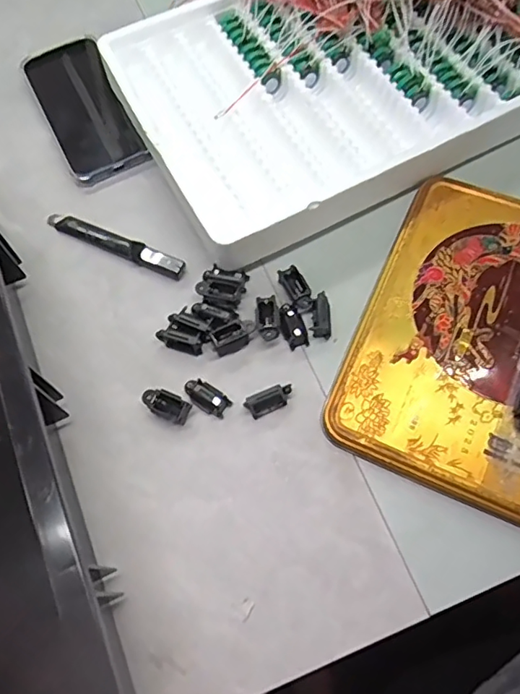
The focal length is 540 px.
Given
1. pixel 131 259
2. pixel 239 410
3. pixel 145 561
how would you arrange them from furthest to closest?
pixel 131 259 → pixel 239 410 → pixel 145 561

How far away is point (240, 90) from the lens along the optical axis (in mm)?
467

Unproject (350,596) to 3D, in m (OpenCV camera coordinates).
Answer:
(0.057, 0.158, 0.340)

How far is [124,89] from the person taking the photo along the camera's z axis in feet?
1.50

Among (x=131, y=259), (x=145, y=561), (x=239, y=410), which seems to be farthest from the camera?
(x=131, y=259)

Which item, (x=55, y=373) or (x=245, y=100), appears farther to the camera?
(x=245, y=100)

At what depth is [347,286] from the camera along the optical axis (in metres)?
0.42

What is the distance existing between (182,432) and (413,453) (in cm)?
16.1

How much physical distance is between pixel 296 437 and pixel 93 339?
17.6cm

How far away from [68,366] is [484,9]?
453 mm

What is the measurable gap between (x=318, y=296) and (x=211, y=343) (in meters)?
0.09

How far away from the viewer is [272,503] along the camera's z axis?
36.4 cm

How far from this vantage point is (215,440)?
0.38 meters

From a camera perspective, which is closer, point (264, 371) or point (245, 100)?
point (264, 371)

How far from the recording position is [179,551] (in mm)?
354

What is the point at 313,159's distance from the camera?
1.430 ft

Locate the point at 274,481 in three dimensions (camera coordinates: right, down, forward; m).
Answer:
(0.010, 0.093, 0.370)

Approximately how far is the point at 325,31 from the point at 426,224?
0.21 metres

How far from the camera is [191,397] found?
0.39m

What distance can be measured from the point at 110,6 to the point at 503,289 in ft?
1.62

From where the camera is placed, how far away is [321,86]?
471 millimetres

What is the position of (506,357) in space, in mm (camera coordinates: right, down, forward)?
(172, 7, 376)

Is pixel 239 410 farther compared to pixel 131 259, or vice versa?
pixel 131 259
